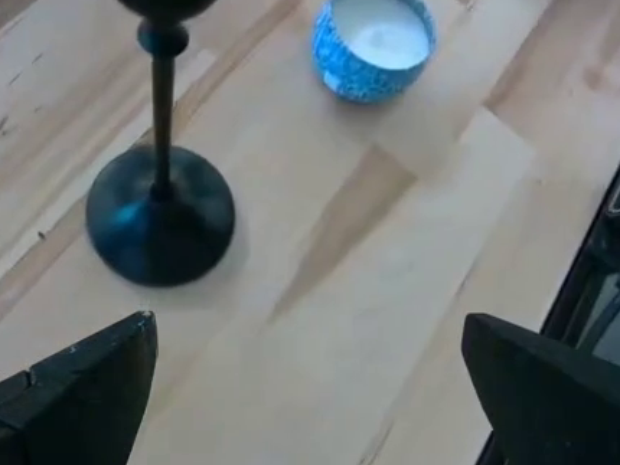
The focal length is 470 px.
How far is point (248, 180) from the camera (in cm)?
24.0
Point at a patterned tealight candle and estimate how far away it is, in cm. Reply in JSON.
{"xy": [372, 26], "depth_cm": 24.4}
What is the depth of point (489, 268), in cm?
26.0
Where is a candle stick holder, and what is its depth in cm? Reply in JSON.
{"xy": [162, 215], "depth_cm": 20.2}
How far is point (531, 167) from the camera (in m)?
0.283
